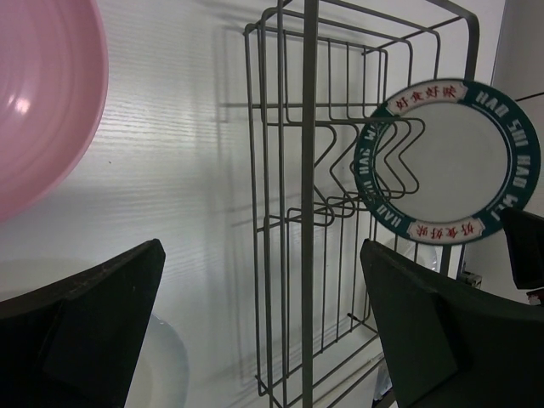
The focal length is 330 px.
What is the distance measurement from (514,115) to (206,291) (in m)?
0.338

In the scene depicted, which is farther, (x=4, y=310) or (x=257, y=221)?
(x=257, y=221)

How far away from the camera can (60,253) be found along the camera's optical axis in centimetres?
22.1

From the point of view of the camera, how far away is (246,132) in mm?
303

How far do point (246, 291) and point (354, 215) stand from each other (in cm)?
18.3

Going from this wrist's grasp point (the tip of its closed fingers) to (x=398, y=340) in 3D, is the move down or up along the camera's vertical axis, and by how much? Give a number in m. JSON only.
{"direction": "down", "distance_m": 0.025}

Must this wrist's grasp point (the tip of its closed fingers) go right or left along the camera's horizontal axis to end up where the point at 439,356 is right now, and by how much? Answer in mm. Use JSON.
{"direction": "right", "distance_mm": 46}

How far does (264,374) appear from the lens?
387mm

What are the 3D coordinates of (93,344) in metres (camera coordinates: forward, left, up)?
(0.091, 0.050, -0.039)

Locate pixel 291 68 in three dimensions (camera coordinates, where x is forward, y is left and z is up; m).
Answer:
(0.322, -0.015, 0.132)

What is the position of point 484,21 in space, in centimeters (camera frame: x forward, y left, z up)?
(61.3, -38.8, 33.9)

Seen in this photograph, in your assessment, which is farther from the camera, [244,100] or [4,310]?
[244,100]

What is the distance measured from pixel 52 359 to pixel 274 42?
0.972ft

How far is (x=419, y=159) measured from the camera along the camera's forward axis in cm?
37.4

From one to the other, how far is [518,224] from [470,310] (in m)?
0.305

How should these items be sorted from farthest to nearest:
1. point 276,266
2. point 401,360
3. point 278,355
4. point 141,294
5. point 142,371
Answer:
1. point 278,355
2. point 276,266
3. point 142,371
4. point 141,294
5. point 401,360

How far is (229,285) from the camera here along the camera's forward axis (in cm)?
32.5

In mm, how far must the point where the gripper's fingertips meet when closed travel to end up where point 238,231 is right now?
172

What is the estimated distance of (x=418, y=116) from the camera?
14.28 inches

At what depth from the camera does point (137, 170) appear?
24.5 cm

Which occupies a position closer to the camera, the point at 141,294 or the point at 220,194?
the point at 141,294

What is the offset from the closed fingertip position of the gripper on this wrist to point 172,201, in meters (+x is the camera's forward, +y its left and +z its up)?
(0.119, 0.076, 0.020)

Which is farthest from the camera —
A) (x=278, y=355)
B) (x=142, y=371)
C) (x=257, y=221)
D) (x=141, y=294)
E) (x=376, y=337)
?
(x=376, y=337)

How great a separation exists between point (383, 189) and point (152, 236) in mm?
268

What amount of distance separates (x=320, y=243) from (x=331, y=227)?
0.025m

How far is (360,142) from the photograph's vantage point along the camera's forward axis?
389 millimetres

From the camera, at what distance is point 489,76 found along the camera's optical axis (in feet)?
2.254
